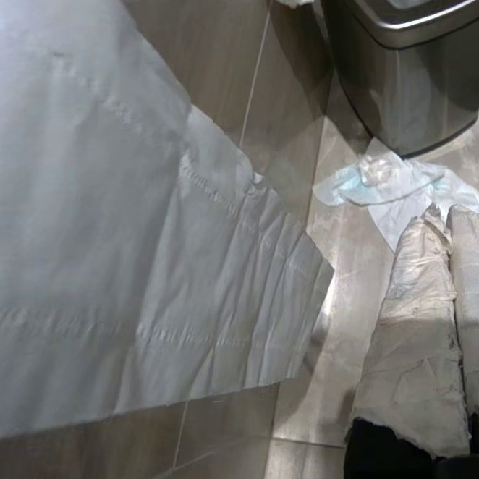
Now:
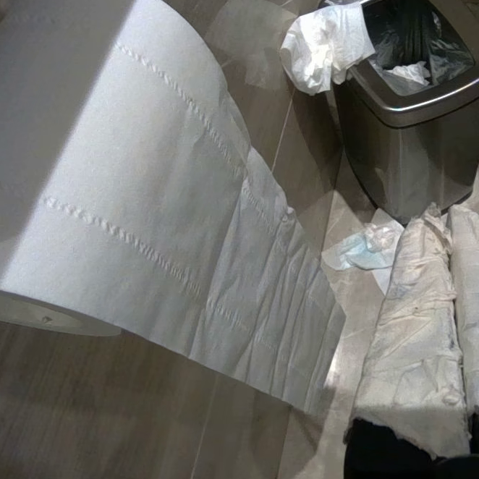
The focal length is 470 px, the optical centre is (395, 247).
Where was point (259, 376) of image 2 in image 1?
[225, 381]
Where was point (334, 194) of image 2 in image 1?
[325, 120]
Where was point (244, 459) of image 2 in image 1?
[236, 411]
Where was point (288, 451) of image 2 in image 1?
[283, 394]
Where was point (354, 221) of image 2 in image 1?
[348, 151]
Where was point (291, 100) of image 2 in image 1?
[269, 13]
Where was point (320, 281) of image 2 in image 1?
[304, 245]
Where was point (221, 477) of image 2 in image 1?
[212, 434]
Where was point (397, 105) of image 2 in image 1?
[394, 20]
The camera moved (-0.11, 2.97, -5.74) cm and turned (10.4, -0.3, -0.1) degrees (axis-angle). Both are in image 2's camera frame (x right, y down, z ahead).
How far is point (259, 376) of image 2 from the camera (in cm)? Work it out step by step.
In image 1: (225, 381)
Lens distortion: small
Corrected for the turn = (225, 381) rotated by (-10.4, 0.3, 0.1) degrees = (215, 479)
Parallax in y = 479 − 376 = 103 px
Pixels from centre = 479 − 247 = 232 px
Depth = (focal length × move down − pixels from centre × move ahead) / parallax = (470 × 2.97 − 232 × (-5.74)) / 103 = (1395.9 − (-1331.68)) / 103 = 2727.58 / 103 = 26.5 cm
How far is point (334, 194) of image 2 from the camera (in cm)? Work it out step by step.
In image 1: (325, 120)
Lens distortion: small
Corrected for the turn = (325, 120) rotated by (-10.4, 0.3, 0.1) degrees = (330, 208)
Parallax in y = 208 − 194 = 14 px
Pixels from centre = 208 − 247 = -39 px
Depth = (focal length × move down − pixels from centre × move ahead) / parallax = (470 × 2.97 − (-39) × (-5.74)) / 14 = (1395.9 − 223.86) / 14 = 1172.04 / 14 = 83.7 cm
